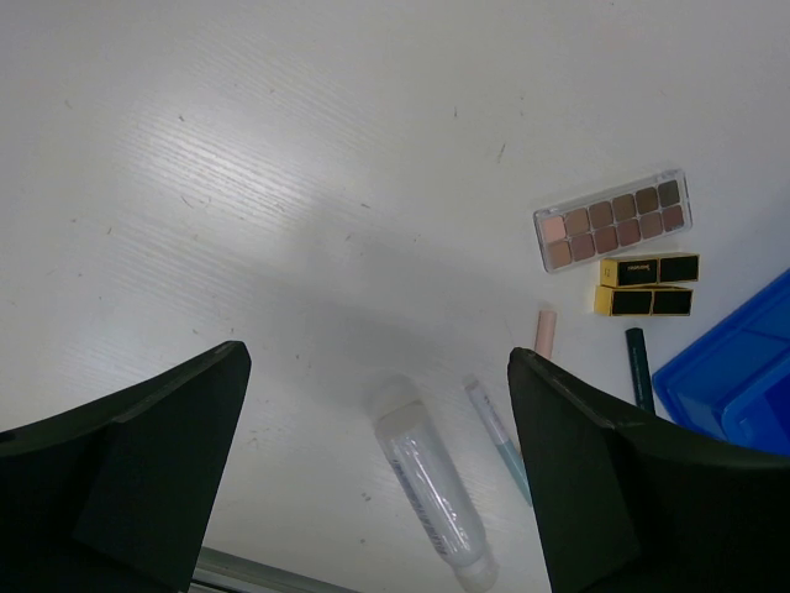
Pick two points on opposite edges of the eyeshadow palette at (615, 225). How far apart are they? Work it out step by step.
Actual size ≈ 5.0 cm
Opposite edges: (605, 191), (623, 250)
Apparent size = √((623 − 605)² + (250 − 191)²) = 62 px
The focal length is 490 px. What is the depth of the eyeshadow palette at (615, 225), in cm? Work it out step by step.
Depth = focal length × actual size / apparent size = 490 × 5.0 / 62 = 39.5 cm
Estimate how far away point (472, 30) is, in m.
0.352
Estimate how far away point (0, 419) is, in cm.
34.0
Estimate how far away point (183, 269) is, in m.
0.345
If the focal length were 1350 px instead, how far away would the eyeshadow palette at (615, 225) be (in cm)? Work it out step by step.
Depth = focal length × actual size / apparent size = 1350 × 5.0 / 62 = 108.9 cm
